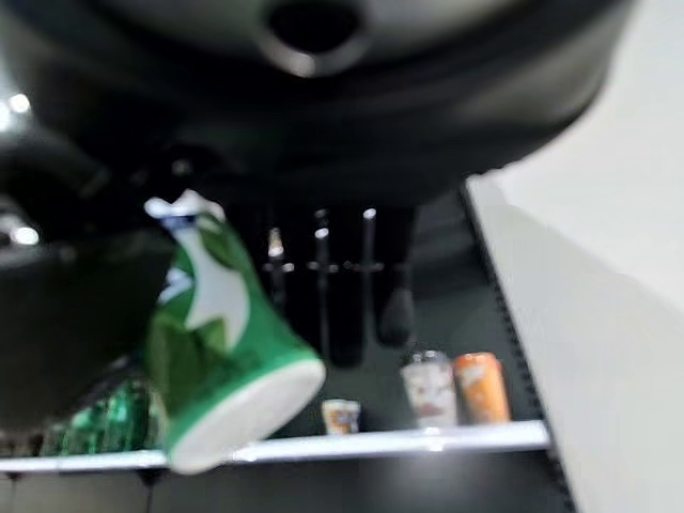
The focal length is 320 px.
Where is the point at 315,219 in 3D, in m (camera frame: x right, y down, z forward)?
(-0.008, -0.014, 0.099)

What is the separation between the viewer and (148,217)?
0.07 m

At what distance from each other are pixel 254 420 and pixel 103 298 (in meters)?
0.04

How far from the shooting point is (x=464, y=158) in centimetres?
6.1

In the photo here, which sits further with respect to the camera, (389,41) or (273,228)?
(273,228)

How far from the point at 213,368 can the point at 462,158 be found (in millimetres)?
67

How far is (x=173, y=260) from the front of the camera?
71 millimetres

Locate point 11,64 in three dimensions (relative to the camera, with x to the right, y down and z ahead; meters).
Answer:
(-0.046, -0.028, 0.044)

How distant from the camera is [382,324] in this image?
0.360 feet

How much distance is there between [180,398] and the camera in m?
0.07

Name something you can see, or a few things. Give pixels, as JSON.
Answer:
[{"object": "tub", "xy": [220, 343]}]

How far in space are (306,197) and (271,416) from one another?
0.194 feet

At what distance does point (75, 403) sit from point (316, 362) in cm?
5.9

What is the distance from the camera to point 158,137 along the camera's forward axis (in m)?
0.06

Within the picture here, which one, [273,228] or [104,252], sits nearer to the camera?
[104,252]

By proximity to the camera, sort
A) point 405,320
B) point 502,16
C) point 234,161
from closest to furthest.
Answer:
point 502,16, point 234,161, point 405,320

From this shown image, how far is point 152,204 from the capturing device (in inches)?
2.84

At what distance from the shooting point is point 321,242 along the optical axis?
0.11 m
